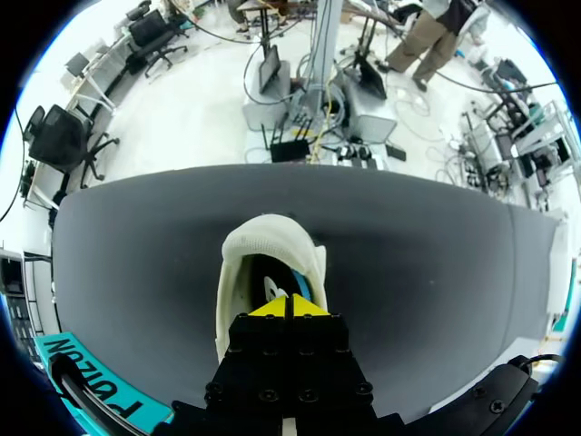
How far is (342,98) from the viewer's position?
32.45 inches

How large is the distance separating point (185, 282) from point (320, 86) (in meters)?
0.955

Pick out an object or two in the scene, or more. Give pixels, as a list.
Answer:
- teal shoebox [86, 382]

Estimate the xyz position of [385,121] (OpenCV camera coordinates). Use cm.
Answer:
(45.8, -49.6, 75.8)

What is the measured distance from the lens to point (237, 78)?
4.052 feet

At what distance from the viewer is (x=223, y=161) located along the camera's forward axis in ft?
3.480

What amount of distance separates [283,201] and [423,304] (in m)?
0.223

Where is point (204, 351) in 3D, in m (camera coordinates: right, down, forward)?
(-0.107, 0.159, 0.180)

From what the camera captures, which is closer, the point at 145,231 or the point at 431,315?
the point at 431,315

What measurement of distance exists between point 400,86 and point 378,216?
185.0 cm

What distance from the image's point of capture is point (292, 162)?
0.920 m

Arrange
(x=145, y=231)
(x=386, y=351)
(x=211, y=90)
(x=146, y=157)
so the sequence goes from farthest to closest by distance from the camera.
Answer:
(x=211, y=90) → (x=146, y=157) → (x=145, y=231) → (x=386, y=351)

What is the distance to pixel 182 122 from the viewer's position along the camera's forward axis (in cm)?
115.2

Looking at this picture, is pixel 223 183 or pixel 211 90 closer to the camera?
pixel 223 183

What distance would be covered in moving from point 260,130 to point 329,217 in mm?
919

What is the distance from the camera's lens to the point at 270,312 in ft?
0.304

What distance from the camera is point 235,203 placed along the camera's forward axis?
21.7 centimetres

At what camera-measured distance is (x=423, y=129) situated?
43.94 inches
